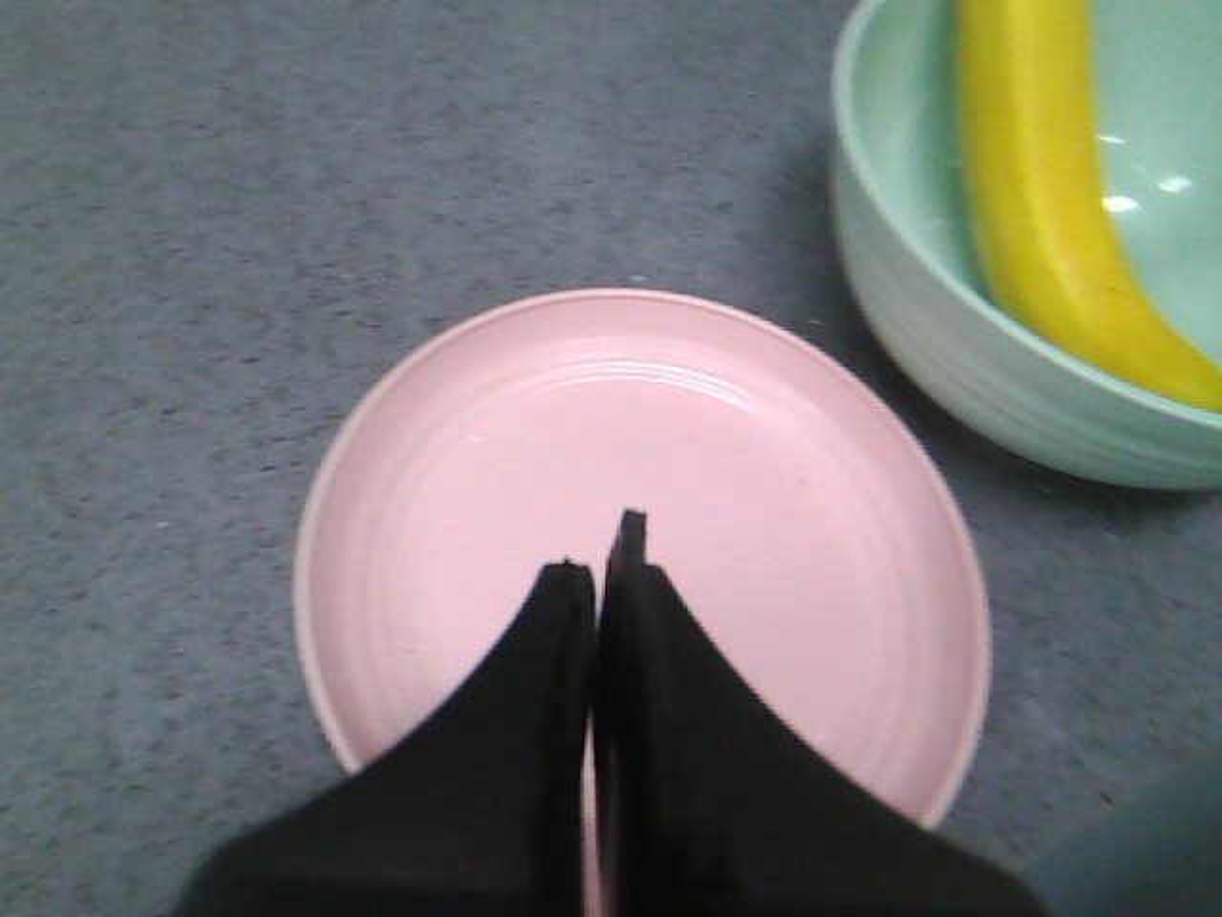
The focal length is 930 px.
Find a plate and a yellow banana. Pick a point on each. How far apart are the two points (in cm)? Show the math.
Plate: at (808, 533), depth ~ 30.4 cm
Yellow banana: at (1051, 249), depth ~ 31.2 cm
Gap across the image ~ 12.4 cm
Depth gap = 31.2 - 30.4 = 0.8 cm
Distance = sqrt(gap across the image**2 + depth gap**2) = sqrt(12.4**2 + 0.8**2) = 12.4 cm
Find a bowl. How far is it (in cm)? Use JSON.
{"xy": [1058, 411], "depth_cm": 24.8}
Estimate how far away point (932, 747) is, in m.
0.260
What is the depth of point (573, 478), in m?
0.309
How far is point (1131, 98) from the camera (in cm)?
35.7
